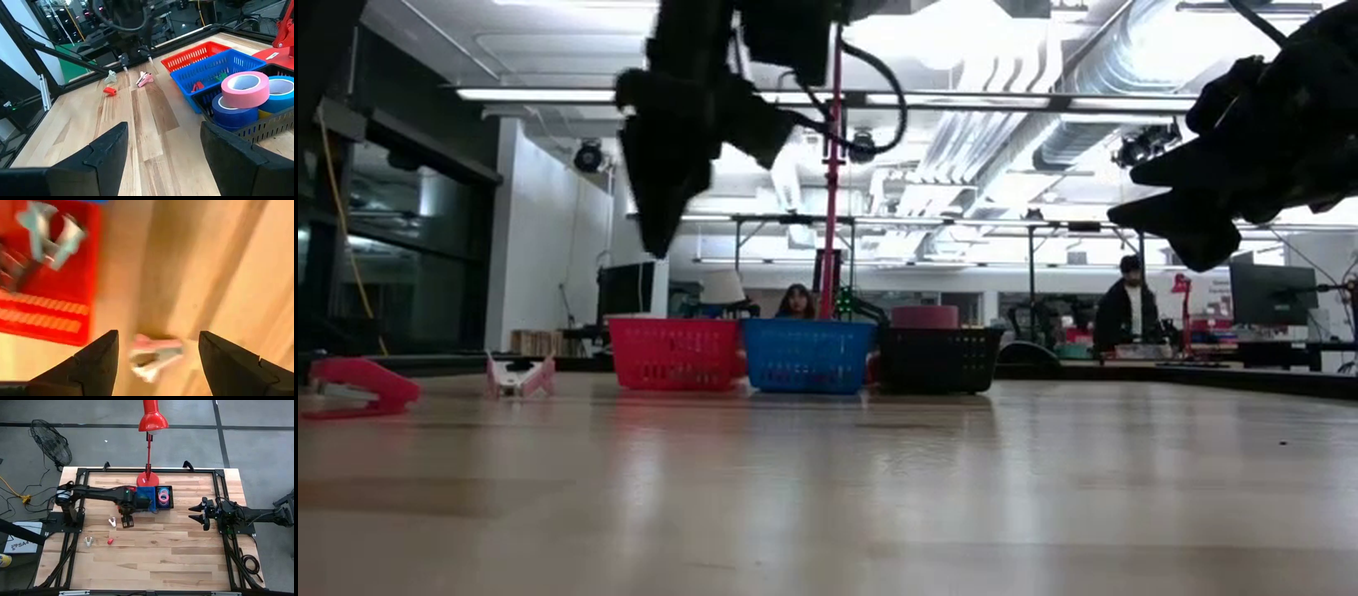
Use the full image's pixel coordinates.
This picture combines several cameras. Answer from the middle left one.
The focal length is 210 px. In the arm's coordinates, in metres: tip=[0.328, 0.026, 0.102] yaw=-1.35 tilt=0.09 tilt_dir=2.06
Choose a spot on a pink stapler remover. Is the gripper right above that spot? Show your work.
Pink stapler remover: at (152, 356)
Where the gripper would land: (160, 289)
Offset right in the picture ≈ -0.006 m
Offset up in the picture ≈ -0.074 m
Picture right, in the arm's axes = (cos(yaw), sin(yaw)) = (cos(-1.35), sin(-1.35)) = (0.219, -0.976)
Picture up, in the arm's axes = (-sin(yaw), cos(yaw)) = (0.976, 0.219)
Move = offset right · picture right + offset up · picture up = -0.006 · (0.219, -0.976) + (-0.074) · (0.976, 0.219) = (-0.074, -0.010) m
Target = tip + move = (0.328, 0.026) + (-0.074, -0.010) = (0.254, 0.016) m
Distance to move = √((-0.074)² + (-0.010)²) = 0.075 m
Lined up (within 0.02 m)? 0.075 ≥ 0.02, so no
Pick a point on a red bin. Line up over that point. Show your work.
Red bin: at (11, 287)
Where the gripper would land: (160, 289)
Offset right in the picture ≈ -0.140 m
Offset up in the picture ≈ 0.006 m
Picture right, in the arm's axes = (cos(yaw), sin(yaw)) = (cos(-1.35), sin(-1.35)) = (0.219, -0.976)
Picture up, in the arm's axes = (-sin(yaw), cos(yaw)) = (0.976, 0.219)
Move = offset right · picture right + offset up · picture up = -0.140 · (0.219, -0.976) + 0.006 · (0.976, 0.219) = (-0.025, 0.138) m
Target = tip + move = (0.328, 0.026) + (-0.025, 0.138) = (0.303, 0.164) m
Distance to move = √((-0.025)² + 0.138²) = 0.140 m
Lined up before the move (within 0.02 m)? 0.140 ≥ 0.02, so no
